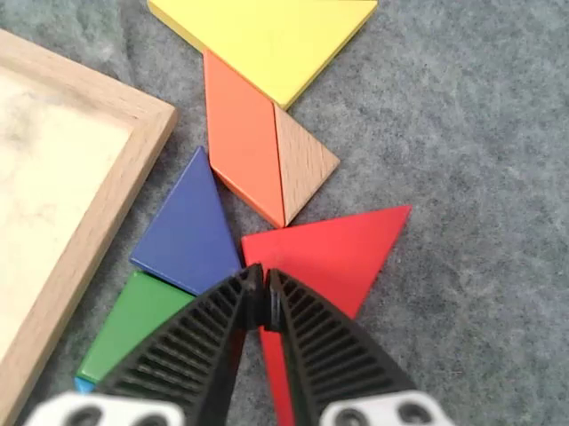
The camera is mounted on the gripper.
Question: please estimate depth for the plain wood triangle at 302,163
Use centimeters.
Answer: About 15.6cm from the camera.

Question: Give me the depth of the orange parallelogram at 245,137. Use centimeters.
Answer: Depth: 15.3cm.

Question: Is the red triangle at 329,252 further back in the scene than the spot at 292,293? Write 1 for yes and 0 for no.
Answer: 1

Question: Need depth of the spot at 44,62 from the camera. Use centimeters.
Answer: The spot at 44,62 sits about 14.2cm away.

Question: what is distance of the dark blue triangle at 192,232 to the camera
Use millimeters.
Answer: That's 141mm.

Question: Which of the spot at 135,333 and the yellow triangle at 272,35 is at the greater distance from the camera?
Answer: The yellow triangle at 272,35 lies farther out.

